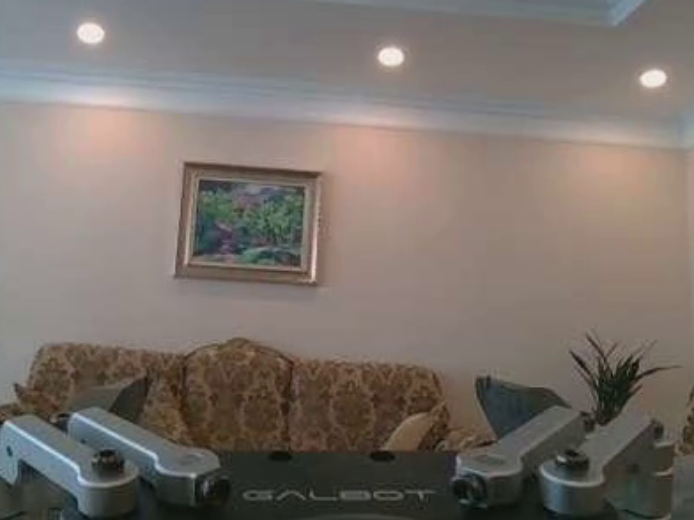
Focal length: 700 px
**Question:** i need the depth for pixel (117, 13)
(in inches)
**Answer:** approximately 117.9 inches

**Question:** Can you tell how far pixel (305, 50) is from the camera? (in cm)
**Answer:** approximately 335.8 centimeters

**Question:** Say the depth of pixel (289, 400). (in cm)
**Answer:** approximately 329.8 centimeters

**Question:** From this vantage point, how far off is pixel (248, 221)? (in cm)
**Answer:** approximately 364.8 centimeters

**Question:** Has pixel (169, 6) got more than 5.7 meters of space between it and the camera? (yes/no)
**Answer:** no

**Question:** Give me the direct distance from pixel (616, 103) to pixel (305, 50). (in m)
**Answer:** approximately 1.824 meters

